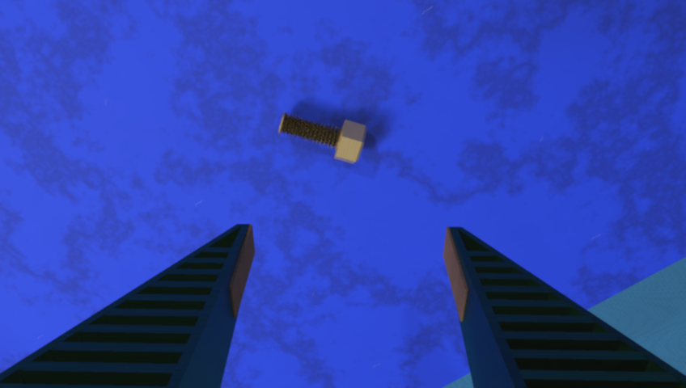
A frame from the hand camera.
### tool tip to the point at (112, 77), in tool frame
A rough figure will do.
Left by 5 inches, then up by 1 inch, then forward by 5 inches.

### tool tip to the point at (611, 91), in tool frame
A rough figure will do.
Right by 5 inches, then up by 0 inches, then forward by 5 inches.

### Are the gripper fingertips closer than 7 inches to the bolt near (340, 137)?
Yes.

### gripper has to go right for the point at (115, 163)?
No.

